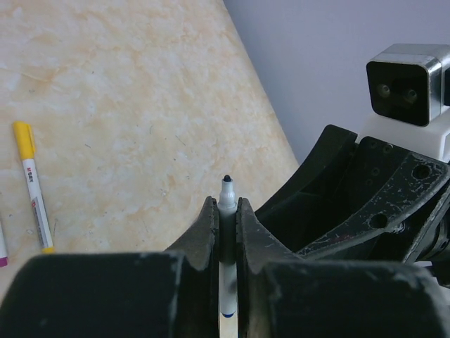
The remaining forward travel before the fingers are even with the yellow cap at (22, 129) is 0.129 metres.
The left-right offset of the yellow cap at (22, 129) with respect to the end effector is 0.215 metres left.
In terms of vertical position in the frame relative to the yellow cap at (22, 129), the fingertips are further down.
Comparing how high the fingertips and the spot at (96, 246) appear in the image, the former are higher.
